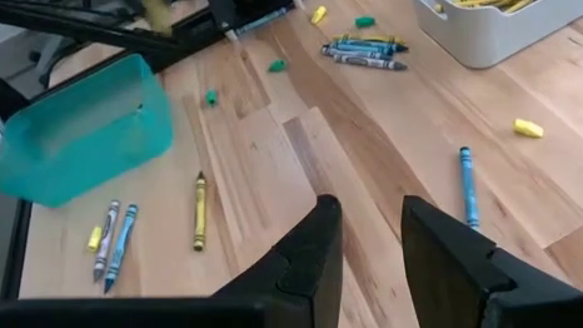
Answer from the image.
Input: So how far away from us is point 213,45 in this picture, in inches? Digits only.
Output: 23.5
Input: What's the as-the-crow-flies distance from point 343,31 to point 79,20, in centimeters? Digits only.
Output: 33.6
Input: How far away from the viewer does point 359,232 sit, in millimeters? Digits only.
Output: 343
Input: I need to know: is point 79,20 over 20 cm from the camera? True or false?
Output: True.
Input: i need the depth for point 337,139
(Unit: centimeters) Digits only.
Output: 41.0
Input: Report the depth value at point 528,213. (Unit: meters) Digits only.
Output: 0.295
